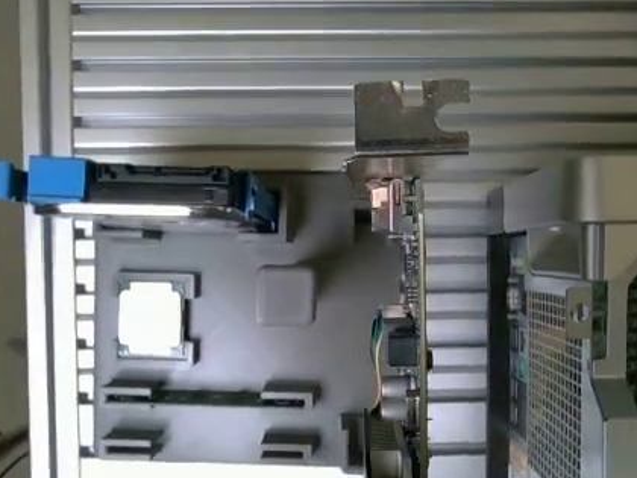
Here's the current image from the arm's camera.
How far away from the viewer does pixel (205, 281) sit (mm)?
The distance between the lens and pixel (205, 281) is 430mm.
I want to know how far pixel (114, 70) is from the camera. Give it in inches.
Pixel (114, 70) sits 17.6in from the camera.
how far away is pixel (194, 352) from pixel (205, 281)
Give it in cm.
A string stretched from pixel (205, 281) to pixel (194, 352) would measure 5.1cm.
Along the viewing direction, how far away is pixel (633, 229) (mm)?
The z-distance from the camera to pixel (633, 229) is 259mm.
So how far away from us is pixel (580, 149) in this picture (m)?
The distance between the lens and pixel (580, 149) is 0.430m.
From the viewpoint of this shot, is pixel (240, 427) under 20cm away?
no
